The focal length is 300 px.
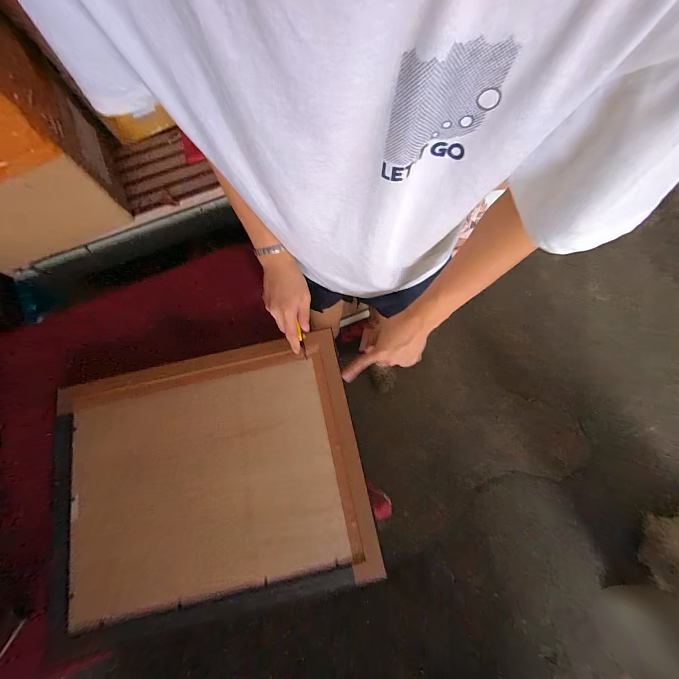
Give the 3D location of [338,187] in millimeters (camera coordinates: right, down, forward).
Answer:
(-1, -140, 278)

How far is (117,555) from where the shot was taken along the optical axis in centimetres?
48.4

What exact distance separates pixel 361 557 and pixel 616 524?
1.378 meters

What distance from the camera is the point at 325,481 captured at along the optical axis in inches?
20.30

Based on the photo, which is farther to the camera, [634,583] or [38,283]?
[634,583]

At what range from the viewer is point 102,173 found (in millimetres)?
597

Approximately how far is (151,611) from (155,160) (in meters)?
0.889

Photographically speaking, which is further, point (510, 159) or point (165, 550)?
point (165, 550)

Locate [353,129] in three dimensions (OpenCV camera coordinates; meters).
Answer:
(0.010, -0.152, 0.218)

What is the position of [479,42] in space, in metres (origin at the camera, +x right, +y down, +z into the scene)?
(0.078, -0.165, 0.168)

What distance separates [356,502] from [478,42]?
0.552m

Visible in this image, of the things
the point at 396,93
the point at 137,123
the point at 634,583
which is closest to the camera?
the point at 396,93

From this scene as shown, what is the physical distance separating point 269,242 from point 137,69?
0.769 feet

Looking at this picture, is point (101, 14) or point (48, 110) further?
point (48, 110)

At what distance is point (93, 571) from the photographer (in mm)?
478

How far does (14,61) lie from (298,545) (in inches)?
34.44

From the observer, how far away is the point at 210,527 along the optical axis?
502 mm

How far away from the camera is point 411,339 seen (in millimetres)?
494

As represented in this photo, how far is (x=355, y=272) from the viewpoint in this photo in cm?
43.8

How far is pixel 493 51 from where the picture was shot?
0.560ft

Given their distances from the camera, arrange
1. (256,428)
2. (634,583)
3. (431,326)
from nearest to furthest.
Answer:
(431,326), (256,428), (634,583)

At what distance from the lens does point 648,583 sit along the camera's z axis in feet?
3.475

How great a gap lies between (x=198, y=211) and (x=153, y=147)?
17.3 centimetres
